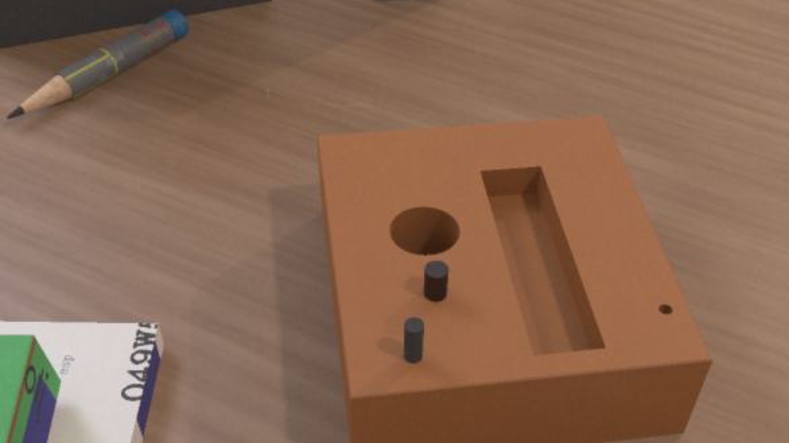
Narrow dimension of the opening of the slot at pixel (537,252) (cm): 2 cm
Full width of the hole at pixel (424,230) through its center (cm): 2 cm
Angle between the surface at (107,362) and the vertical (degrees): 90 degrees
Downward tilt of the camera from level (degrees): 43 degrees
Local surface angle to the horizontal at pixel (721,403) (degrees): 0 degrees
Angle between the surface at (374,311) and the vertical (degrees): 90 degrees
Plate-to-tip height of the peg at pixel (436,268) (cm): 1 cm
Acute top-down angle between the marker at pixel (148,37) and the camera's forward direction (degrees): 38 degrees
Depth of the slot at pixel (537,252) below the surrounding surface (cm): 1 cm
